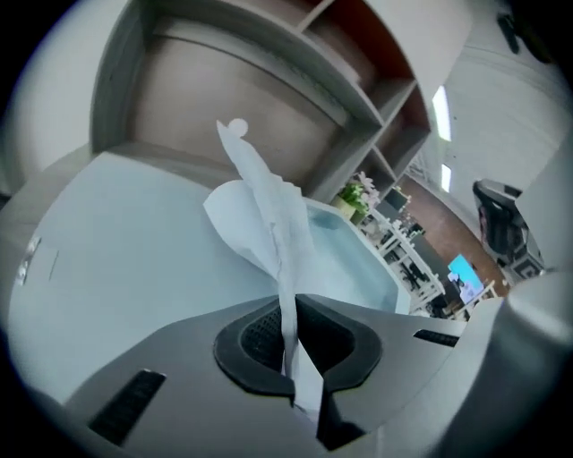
**Is the distance from the camera to the spot at pixel (329, 124) smaller than the distance from the camera to the spot at pixel (392, 216)? Answer yes or no.**
yes

**Along the viewing direction, how far away is the spot at pixel (194, 154) (centimetres)?**
around 29.9 cm

**Work out how far the spot at pixel (263, 121) is from the camera's viewpoint. (Unit: centimetres)**
around 30.2 cm

**Could you estimate how far the spot at pixel (398, 263) is from the camera (centimetres)?**
around 345.0 cm

**Need depth of the spot at pixel (305, 129) from the camera. (Unit: centimetres)**
around 34.9 cm

**Give me the range from the camera to the spot at pixel (338, 182). (Unit: centimetres)**
around 39.3 cm

